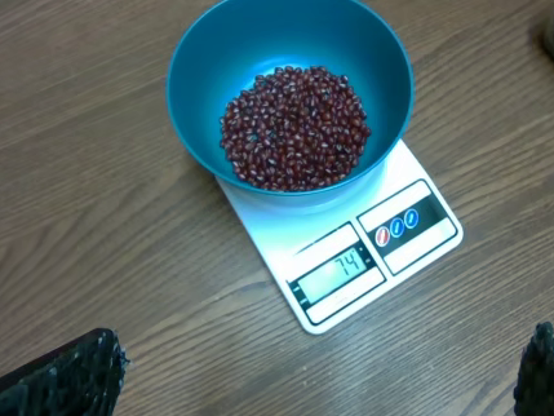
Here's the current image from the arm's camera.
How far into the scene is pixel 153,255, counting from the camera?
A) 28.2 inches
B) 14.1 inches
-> B
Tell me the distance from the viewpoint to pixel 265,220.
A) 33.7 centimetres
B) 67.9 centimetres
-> A
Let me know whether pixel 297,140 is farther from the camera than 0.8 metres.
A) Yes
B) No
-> B
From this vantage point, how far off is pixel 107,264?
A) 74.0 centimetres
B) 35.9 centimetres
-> B
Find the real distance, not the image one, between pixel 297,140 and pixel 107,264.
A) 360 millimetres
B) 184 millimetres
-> B
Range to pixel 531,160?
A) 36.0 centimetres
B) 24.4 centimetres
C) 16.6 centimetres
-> A
